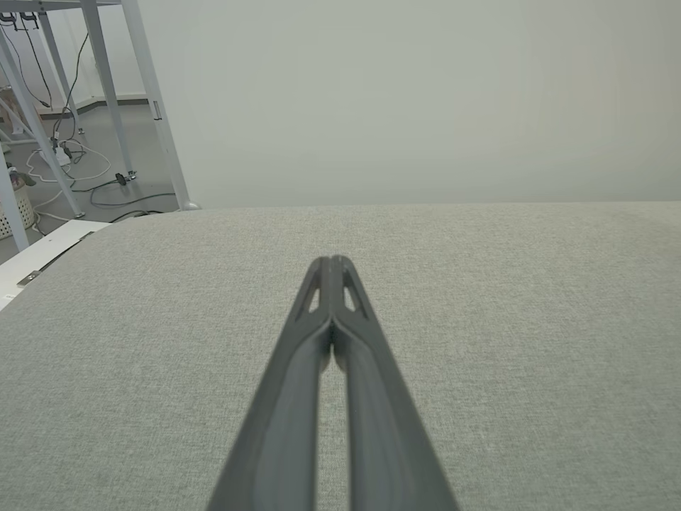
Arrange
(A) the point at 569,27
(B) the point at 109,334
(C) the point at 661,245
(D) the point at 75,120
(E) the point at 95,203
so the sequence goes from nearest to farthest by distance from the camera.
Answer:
1. (B) the point at 109,334
2. (C) the point at 661,245
3. (A) the point at 569,27
4. (E) the point at 95,203
5. (D) the point at 75,120

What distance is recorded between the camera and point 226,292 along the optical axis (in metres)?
0.317

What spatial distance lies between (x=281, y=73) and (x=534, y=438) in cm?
59.3

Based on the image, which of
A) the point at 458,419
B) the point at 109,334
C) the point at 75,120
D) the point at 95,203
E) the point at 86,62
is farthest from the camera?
the point at 86,62

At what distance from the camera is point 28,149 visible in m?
1.817

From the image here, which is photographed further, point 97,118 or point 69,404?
point 97,118

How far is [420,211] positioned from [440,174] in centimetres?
26.2

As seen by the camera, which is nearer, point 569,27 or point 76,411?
point 76,411

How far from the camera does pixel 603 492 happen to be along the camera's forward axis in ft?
0.630

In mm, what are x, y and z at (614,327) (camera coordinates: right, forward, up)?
(213, 279, -56)

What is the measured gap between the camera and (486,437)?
0.705ft

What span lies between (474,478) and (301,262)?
0.224 metres

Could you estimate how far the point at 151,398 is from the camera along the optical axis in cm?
23.4

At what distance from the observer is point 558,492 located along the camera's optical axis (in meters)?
0.192

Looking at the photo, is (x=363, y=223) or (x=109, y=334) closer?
(x=109, y=334)

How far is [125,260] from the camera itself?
0.371 meters

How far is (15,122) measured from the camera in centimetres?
203.7

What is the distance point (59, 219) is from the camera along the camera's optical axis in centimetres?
117.9

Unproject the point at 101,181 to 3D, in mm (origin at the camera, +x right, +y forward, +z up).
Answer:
(-1084, 1469, 337)

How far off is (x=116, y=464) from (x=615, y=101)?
802 mm

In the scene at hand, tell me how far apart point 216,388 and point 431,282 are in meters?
0.201

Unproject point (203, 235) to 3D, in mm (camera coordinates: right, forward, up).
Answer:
(-164, 405, 25)

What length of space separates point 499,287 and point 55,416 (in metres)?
0.359
